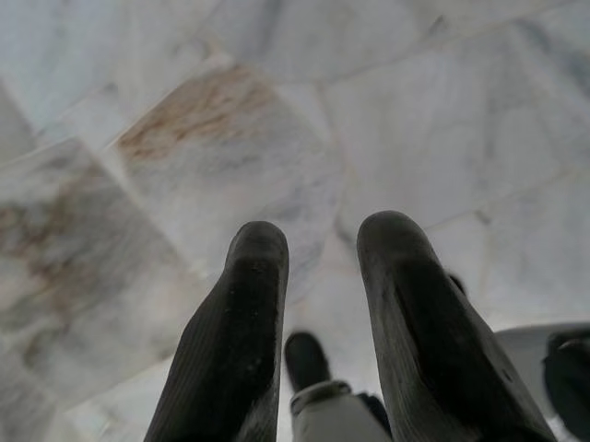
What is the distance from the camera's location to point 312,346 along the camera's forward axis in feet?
2.08

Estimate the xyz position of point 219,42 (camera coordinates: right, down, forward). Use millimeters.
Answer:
(-144, -324, 675)

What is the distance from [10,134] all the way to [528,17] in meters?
1.01

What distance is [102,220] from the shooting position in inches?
25.14

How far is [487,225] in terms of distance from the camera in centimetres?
67.9

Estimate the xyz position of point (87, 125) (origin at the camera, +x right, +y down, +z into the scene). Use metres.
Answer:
(-0.372, -0.168, 0.652)

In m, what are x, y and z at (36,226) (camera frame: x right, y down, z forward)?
(-0.446, 0.009, 0.631)

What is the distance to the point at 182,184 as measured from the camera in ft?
2.14

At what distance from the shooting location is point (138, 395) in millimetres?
621

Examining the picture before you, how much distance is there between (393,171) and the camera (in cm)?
67.5

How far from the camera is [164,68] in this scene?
26.23 inches

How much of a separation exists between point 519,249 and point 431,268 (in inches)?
28.16

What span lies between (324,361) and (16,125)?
2.196ft

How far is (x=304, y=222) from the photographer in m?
0.66

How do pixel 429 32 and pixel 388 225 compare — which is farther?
pixel 429 32

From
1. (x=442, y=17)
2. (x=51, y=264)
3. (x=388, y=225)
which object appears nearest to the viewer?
(x=388, y=225)

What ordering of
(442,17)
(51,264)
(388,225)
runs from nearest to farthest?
(388,225) → (51,264) → (442,17)

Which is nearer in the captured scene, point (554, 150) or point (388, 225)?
point (388, 225)

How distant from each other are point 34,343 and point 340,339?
0.51 m

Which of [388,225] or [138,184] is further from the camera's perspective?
[138,184]

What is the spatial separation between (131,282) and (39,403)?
24.2cm

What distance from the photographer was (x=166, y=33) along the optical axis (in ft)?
2.20

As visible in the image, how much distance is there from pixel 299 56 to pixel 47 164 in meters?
0.48
